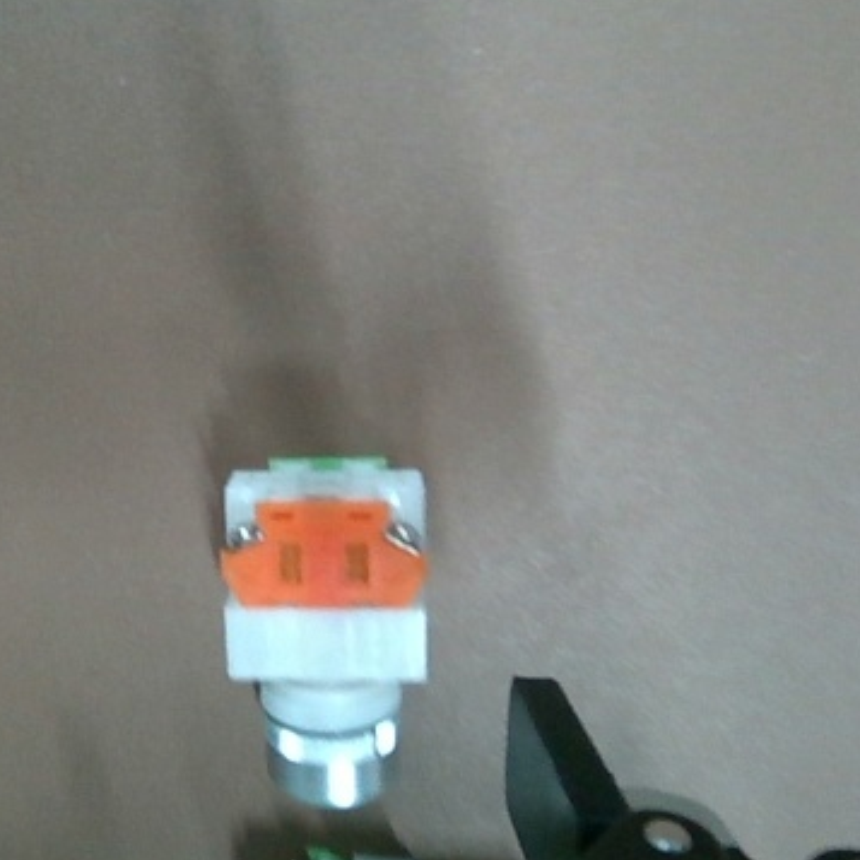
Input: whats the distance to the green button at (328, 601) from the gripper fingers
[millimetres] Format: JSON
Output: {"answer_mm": 28}
